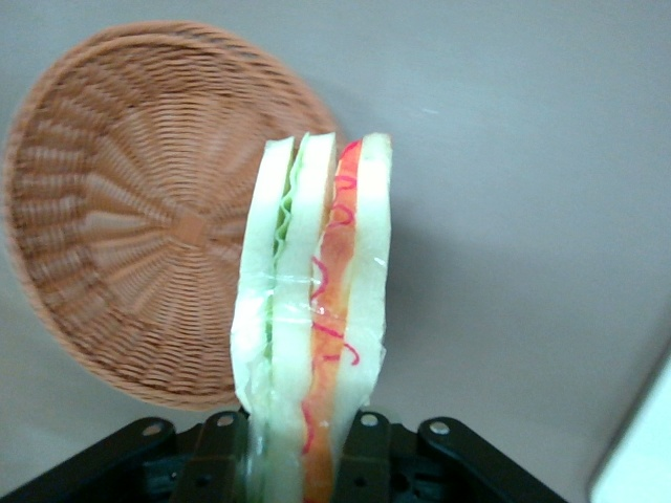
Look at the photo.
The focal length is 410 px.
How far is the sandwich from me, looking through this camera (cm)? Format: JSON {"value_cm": 12.0}
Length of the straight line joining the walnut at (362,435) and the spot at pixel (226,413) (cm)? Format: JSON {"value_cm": null}
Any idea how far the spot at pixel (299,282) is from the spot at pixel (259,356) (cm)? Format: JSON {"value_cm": 2.5}
